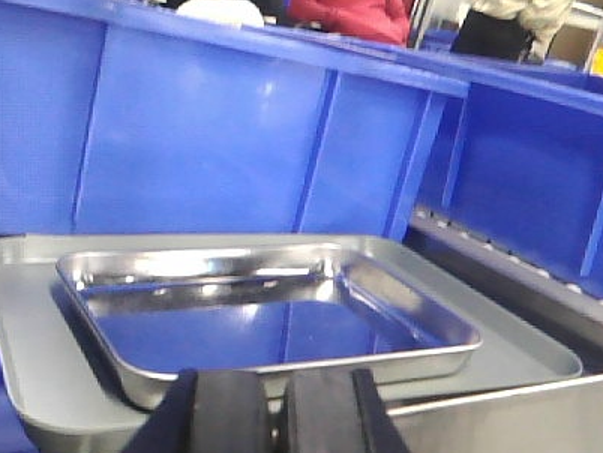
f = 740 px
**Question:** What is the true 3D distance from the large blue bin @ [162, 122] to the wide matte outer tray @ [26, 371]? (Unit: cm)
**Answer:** About 22.8 centimetres, straight-line.

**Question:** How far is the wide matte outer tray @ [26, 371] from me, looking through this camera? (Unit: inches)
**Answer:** It's about 14.5 inches away.

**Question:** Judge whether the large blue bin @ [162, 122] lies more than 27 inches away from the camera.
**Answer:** No

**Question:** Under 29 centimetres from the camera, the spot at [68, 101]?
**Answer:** No

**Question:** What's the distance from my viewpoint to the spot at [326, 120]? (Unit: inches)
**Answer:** 24.3 inches.

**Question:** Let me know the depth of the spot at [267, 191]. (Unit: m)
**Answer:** Depth: 0.616 metres.

